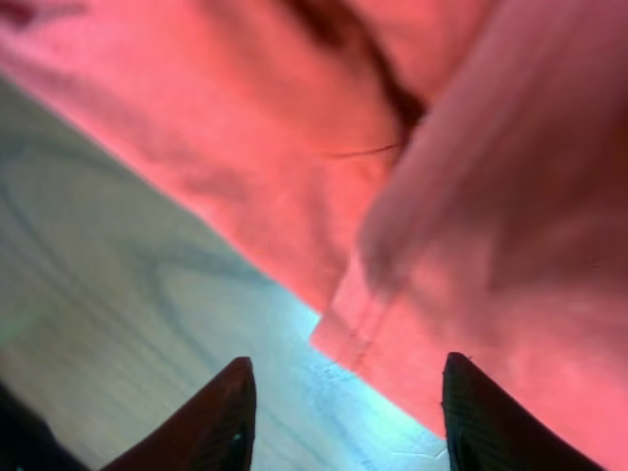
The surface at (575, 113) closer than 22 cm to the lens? Yes
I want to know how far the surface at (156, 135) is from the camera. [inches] Somewhere near 7.0 in.
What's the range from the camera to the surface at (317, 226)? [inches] Approximately 6.1 in.
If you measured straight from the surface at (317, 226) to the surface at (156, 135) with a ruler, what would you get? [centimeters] approx 7.9 cm
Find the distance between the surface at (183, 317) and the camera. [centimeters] Its depth is about 19.9 cm.
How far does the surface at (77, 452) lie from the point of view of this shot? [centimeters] Roughly 27.1 cm from the viewpoint.
